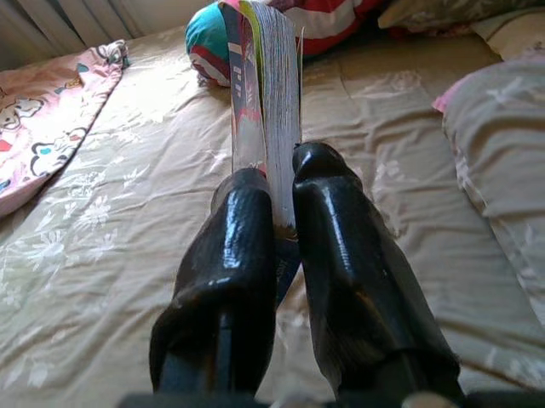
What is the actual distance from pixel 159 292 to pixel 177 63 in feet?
2.69

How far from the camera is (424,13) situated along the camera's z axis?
2.265 feet

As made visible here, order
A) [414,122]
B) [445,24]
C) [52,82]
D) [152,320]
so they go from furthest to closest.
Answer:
1. [52,82]
2. [445,24]
3. [414,122]
4. [152,320]

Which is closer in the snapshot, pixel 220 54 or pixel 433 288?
pixel 433 288

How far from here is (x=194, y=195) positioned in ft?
2.06

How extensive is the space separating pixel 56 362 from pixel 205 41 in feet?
2.26

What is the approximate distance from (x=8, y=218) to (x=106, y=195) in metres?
0.23

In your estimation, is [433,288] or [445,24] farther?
[445,24]

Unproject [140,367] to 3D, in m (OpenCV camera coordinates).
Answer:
(-0.161, 0.210, 0.423)

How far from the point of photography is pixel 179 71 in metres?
1.02

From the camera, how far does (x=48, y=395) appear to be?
429mm

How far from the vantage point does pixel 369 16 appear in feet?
2.49

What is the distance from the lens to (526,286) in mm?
349

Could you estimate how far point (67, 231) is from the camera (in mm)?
650

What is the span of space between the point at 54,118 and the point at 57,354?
75.3 centimetres

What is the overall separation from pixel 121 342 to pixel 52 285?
7.90 inches

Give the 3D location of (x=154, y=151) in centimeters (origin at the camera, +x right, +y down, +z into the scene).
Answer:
(-25.9, -11.3, 76.4)

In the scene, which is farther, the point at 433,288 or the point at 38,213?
the point at 38,213

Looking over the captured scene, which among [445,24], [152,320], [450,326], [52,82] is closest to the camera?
[450,326]

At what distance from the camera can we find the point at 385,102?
2.166ft

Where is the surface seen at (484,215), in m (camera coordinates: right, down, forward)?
(0.271, 0.017, 0.415)

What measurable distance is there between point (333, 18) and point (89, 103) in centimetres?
72.4

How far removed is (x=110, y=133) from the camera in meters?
0.87
